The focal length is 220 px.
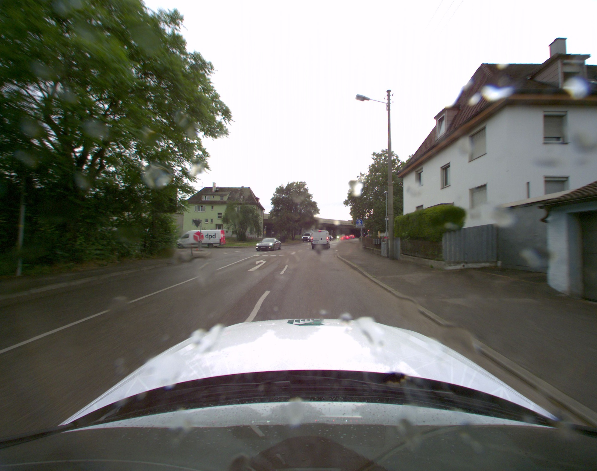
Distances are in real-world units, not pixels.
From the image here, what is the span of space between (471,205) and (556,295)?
25.1 ft

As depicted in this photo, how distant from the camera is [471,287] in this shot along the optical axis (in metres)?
6.11

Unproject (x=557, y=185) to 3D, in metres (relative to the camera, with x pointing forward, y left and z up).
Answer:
(9.84, -11.25, 2.10)

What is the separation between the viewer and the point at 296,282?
25.3 ft

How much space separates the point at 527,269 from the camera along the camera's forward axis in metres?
7.30

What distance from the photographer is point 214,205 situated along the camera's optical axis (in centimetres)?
4867

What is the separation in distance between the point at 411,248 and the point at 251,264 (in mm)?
8665

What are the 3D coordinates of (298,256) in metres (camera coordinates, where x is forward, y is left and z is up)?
(17.34, 0.29, -1.70)

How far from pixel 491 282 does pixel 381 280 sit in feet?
9.94

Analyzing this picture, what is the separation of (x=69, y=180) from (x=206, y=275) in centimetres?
685

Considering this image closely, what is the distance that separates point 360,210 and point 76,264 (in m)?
38.0

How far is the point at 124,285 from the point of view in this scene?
761cm

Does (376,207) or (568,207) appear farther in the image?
(376,207)

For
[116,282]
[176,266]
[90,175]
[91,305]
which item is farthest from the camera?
[176,266]

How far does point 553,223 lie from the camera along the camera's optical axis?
18.7 feet

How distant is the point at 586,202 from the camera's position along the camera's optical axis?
500cm

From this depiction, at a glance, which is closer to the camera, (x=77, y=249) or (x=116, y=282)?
(x=116, y=282)

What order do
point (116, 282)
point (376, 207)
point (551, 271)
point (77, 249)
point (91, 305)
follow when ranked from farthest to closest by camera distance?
point (376, 207) → point (77, 249) → point (116, 282) → point (551, 271) → point (91, 305)

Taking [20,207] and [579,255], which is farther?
[20,207]

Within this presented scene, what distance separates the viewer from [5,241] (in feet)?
26.5

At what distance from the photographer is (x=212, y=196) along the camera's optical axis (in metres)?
49.2

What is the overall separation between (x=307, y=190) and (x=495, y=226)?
45.7 m

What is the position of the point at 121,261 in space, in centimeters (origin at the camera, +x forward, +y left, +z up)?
(1126, 912, -136)
